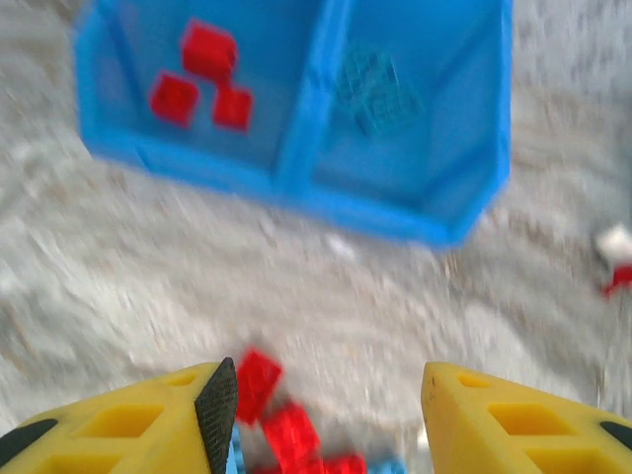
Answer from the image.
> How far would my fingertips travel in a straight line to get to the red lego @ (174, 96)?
31.1 centimetres
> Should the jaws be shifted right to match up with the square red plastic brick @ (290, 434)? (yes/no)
No
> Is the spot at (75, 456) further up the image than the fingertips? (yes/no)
No
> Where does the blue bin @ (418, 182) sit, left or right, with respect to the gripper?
Right
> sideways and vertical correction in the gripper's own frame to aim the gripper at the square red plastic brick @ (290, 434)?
2.4 centimetres left / 17.1 centimetres down
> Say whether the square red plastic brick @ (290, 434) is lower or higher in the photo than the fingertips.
Lower
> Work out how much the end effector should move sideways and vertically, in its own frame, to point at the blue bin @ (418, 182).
9.4 centimetres right / 4.7 centimetres down
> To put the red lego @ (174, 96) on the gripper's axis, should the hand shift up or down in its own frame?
Up
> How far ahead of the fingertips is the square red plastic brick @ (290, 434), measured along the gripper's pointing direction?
11.7 centimetres
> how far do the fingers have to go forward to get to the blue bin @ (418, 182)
31.2 centimetres
